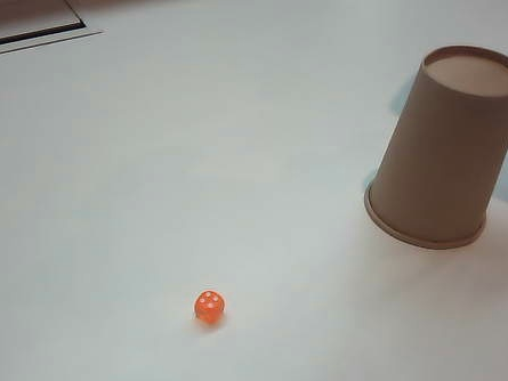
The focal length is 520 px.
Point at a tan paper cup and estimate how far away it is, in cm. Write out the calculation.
Pixel: (429, 192)
Edges: (414, 243), (476, 48)
Apparent size = √((476 - 414)² + (243 - 48)²) = 205 px
Physical size ≈ 10.9 cm
Distance from the camera = focal length × physical size / apparent size = 520 × 10.9 / 205 = 27.6 cm
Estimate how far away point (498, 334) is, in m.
0.259
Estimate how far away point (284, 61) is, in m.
0.460
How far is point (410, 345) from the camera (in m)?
0.255
